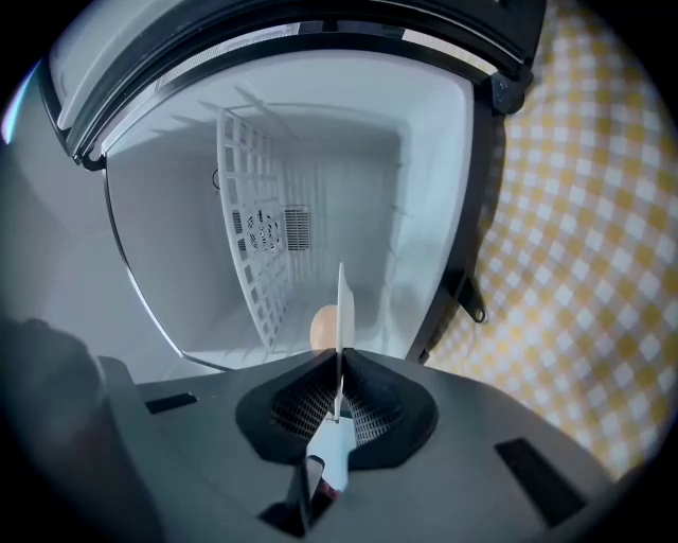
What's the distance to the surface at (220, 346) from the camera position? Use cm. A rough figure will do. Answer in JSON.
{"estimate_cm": 25}
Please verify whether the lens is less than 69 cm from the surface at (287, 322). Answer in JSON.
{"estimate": true}
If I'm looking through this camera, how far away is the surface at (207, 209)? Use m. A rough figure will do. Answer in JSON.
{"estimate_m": 0.28}
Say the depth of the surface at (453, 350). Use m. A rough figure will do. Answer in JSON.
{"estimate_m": 0.15}
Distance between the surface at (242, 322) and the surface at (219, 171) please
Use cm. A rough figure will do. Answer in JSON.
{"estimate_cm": 30}
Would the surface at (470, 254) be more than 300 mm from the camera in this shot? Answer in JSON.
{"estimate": false}
